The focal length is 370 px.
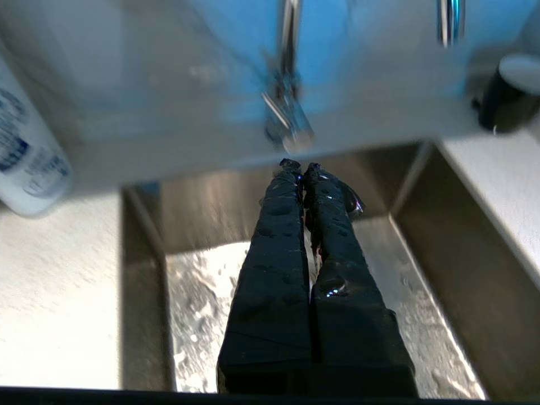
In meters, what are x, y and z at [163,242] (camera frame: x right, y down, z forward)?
(-0.185, 0.070, 0.627)

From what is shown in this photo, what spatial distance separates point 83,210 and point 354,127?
416mm

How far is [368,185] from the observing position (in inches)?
25.56

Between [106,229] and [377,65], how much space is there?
0.477 m

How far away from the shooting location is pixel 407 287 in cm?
65.4

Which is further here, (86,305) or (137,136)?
(137,136)

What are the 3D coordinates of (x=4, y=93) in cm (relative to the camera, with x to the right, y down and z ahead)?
(-28.5, -11.7, 38.5)

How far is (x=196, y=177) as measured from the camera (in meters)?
0.524

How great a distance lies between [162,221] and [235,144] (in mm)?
172

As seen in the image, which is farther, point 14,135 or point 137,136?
point 137,136

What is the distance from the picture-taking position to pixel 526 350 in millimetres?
476

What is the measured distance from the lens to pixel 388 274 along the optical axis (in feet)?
2.193

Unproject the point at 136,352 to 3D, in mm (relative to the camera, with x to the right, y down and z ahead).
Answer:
(-156, 176, 419)

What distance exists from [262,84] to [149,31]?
173 millimetres

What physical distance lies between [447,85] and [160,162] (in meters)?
0.502

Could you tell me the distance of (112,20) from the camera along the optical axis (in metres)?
0.437

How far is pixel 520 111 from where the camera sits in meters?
0.550

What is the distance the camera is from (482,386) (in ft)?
1.825

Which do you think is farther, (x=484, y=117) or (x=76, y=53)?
(x=484, y=117)

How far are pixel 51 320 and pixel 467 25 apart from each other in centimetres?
70.8

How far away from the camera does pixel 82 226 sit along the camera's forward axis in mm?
457
